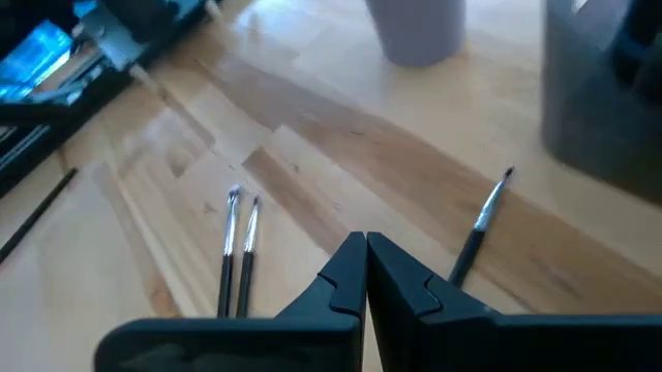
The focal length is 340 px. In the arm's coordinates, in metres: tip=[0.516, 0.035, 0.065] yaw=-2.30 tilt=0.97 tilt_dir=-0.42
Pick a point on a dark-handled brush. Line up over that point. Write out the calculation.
Dark-handled brush: at (472, 244)
Where the gripper would land: (417, 290)
Gap right in the image ≈ 0.029 m
Gap up in the image ≈ 0.019 m
Image right, in the arm's axes = (cos(yaw), sin(yaw)) = (cos(-2.30), sin(-2.30)) = (-0.666, -0.746)
Image up, in the arm's axes = (-sin(yaw), cos(yaw)) = (0.746, -0.666)
Move = gap right × image right + gap up × image up = 0.029 × (-0.666, -0.746) + 0.019 × (0.746, -0.666) = (-0.005, -0.034) m
New position = tip + move = (0.516, 0.035) + (-0.005, -0.034) = (0.511, 0.001) m
Length of the move = √((-0.005)² + (-0.034)²) = 0.034 m
Lined up already (within 0.02 m)? 0.034 ≥ 0.02, so no
